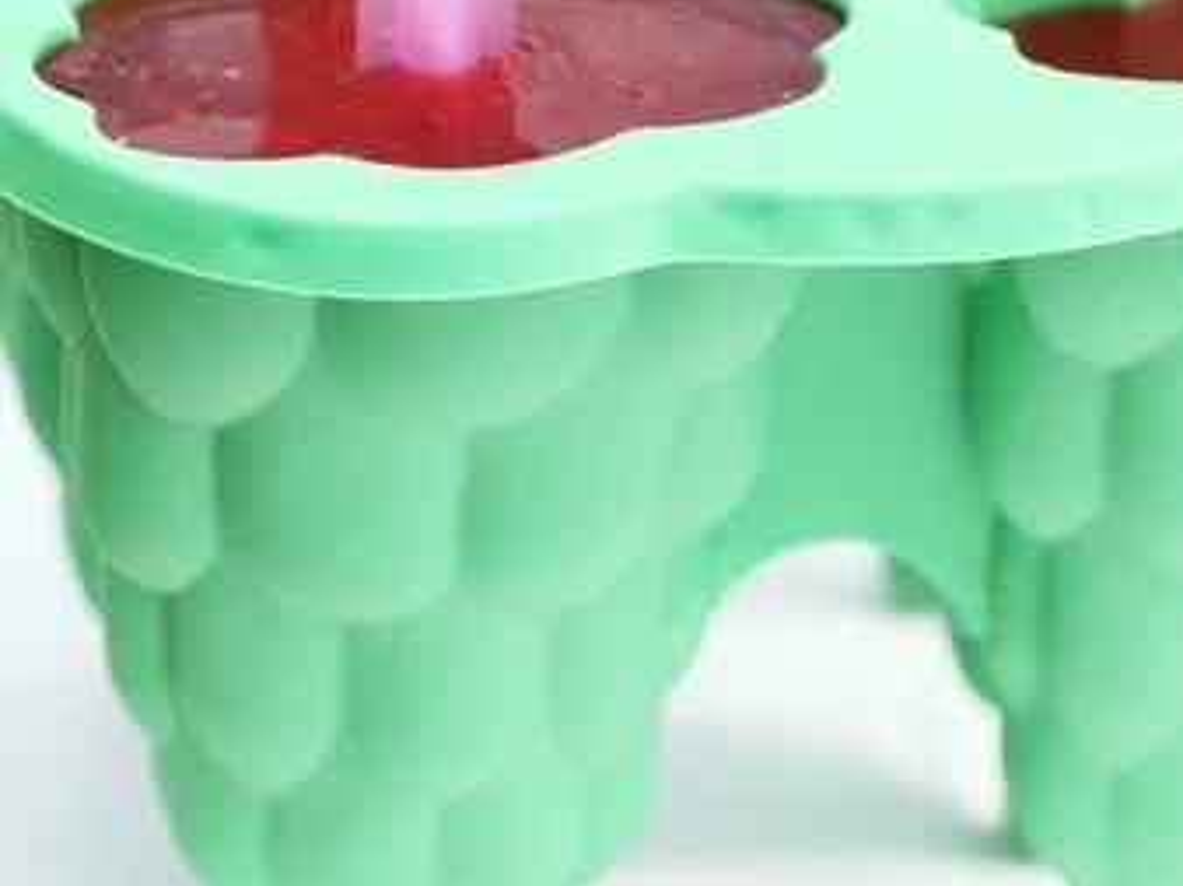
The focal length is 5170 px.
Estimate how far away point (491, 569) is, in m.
0.37
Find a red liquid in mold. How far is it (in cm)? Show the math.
Pixel: (509, 110)
Opposite edges: (47, 75), (838, 26)
Size in the image = √((838 - 47)² + (75 - 26)²) = 793 px
Actual size ≈ 5.8 cm
Depth = focal length · actual size / size in the image = 5170 · 5.8 / 793 = 37.8 cm
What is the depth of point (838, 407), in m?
0.41
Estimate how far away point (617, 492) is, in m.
0.37
